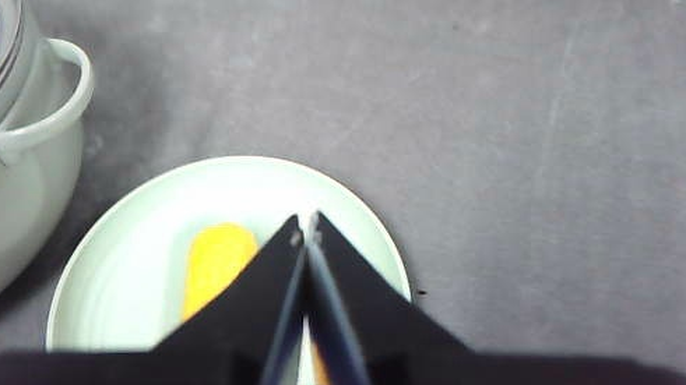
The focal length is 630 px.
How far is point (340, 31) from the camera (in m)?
0.54
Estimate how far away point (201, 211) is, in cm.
41.0
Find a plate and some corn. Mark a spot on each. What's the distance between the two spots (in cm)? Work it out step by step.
Plate: at (127, 290), depth ≈ 38.0 cm
Corn: at (215, 265), depth ≈ 35.2 cm
Difference in the image plane ≈ 6.1 cm
Depth difference = 38.0 - 35.2 = 2.8 cm
Total distance = √(difference in the image plane² + depth difference²) = √(6.1² + 2.8²) = 6.7 cm
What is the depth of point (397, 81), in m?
0.50
